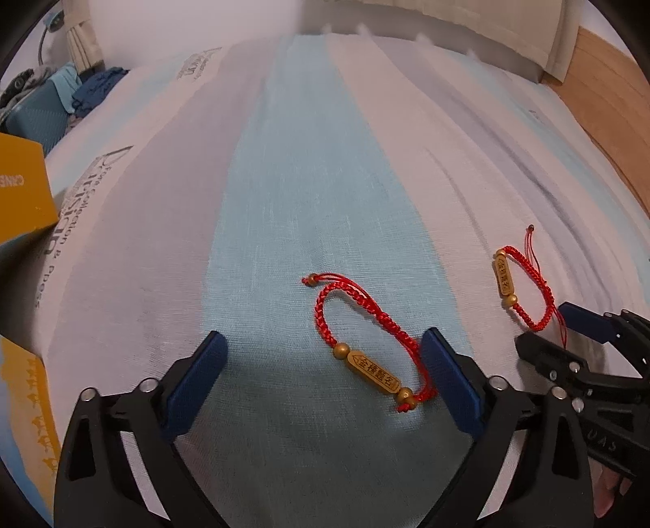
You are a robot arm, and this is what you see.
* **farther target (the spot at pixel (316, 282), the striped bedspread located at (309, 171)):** the striped bedspread located at (309, 171)
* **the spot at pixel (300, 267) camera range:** 14.0 cm
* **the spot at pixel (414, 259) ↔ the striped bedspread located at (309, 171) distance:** 10.9 cm
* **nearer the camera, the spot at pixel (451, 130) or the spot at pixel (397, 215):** the spot at pixel (397, 215)
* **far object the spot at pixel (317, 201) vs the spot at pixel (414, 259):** the spot at pixel (317, 201)
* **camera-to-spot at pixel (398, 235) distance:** 15.5 cm
